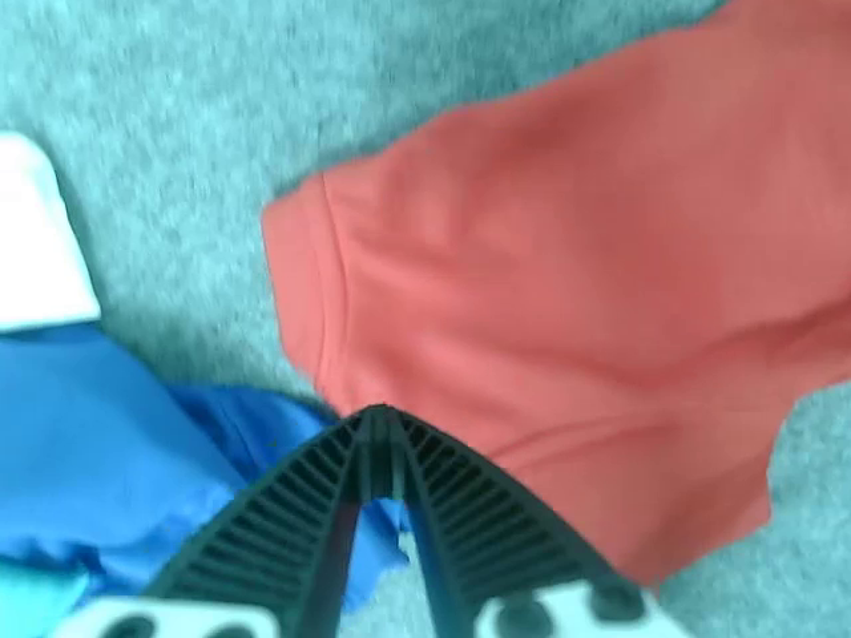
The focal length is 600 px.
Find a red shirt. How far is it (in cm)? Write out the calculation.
Location: (572, 266)
Opposite edges: (534, 90), (715, 548)
Size in the image = √((715 − 534)² + (548 − 90)²) = 492 px
Physical size ≈ 19.3 cm
Distance from the camera = focal length × physical size / size in the image = 600 × 19.3 / 492 = 23.5 cm
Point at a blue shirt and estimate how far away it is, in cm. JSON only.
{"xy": [93, 453], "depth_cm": 19.0}
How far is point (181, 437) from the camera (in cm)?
20.2
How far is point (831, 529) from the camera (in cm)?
24.0
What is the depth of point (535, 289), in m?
0.226
